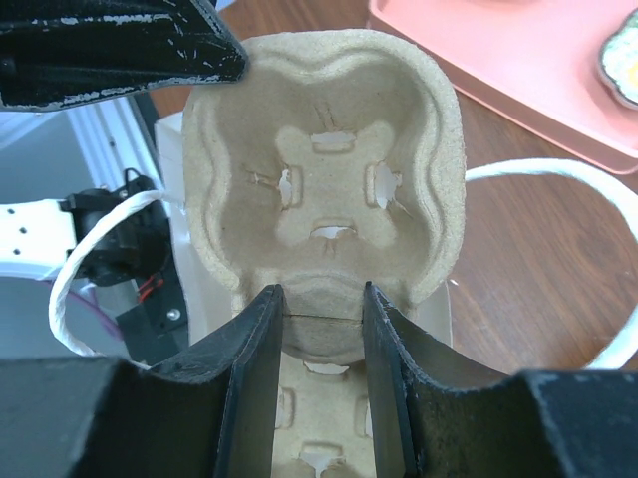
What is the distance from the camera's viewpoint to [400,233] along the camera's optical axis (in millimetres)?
166

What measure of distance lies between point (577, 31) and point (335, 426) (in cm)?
47.0

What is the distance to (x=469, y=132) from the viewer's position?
438 millimetres

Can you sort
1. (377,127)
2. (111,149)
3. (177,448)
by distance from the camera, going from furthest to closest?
1. (111,149)
2. (377,127)
3. (177,448)

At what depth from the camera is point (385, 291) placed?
0.483 feet

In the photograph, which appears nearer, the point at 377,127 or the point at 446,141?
the point at 446,141

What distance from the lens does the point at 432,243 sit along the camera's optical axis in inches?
5.56

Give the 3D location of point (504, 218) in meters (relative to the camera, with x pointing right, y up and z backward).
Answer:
(0.192, 0.029, -0.421)

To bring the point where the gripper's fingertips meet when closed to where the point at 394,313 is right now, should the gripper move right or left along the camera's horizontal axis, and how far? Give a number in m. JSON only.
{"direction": "right", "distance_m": 0.021}

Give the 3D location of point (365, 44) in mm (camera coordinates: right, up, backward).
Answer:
(13, 71, -137)

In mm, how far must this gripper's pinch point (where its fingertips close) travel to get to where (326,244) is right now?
29

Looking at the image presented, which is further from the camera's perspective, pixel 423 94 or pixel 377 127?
pixel 377 127

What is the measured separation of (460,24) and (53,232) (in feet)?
1.531

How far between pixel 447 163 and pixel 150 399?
0.120 meters

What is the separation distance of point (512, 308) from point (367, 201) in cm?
30.3

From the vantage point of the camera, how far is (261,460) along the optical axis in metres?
0.099

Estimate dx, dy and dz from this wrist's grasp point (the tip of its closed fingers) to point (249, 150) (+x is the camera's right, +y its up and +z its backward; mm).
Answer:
(-31, 57, -13)

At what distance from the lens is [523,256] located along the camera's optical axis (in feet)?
1.354

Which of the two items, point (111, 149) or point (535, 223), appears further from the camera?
point (111, 149)

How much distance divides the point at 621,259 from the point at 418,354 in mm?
416

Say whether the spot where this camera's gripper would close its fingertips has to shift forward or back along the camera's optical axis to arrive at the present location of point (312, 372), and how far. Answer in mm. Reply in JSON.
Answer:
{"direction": "forward", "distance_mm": 32}

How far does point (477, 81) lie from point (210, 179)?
0.366 metres

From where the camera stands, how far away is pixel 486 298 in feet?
1.364

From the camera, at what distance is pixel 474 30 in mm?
435

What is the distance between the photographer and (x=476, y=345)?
413 millimetres

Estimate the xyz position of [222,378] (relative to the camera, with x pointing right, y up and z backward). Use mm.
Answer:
(-17, -22, -65)

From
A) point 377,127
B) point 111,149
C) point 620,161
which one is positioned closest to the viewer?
point 377,127
